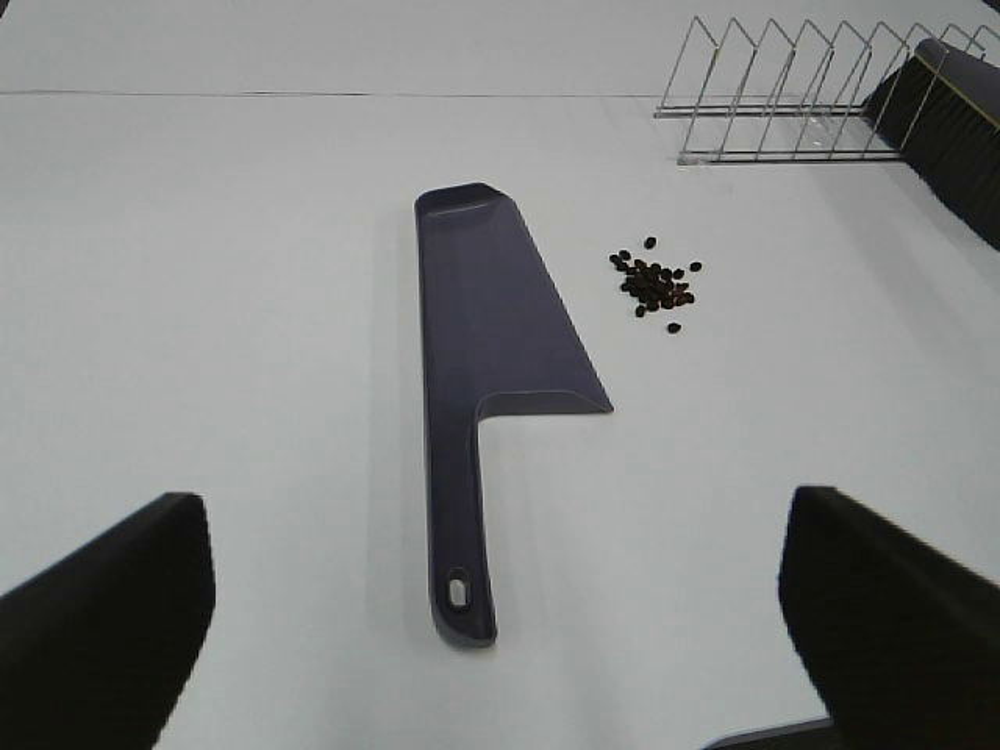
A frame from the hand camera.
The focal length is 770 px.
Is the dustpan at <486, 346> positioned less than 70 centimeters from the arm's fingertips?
Yes
